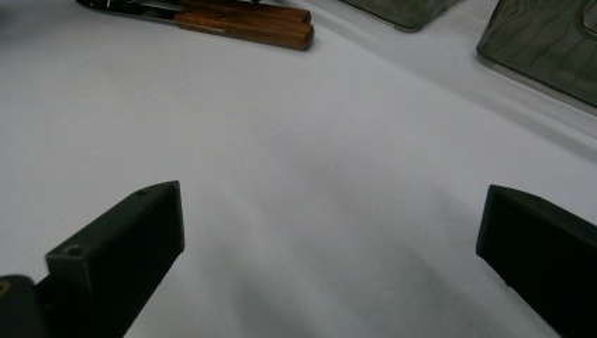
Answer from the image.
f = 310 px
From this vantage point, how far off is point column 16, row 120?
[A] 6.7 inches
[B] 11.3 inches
A
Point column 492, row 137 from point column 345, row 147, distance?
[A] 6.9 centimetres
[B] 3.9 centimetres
A
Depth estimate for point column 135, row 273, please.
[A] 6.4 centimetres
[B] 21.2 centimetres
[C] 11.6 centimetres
A
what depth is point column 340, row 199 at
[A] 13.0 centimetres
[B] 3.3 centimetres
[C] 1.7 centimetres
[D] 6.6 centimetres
A
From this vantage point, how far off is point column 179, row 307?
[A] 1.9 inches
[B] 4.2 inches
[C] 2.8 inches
B
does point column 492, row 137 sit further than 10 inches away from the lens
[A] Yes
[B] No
B
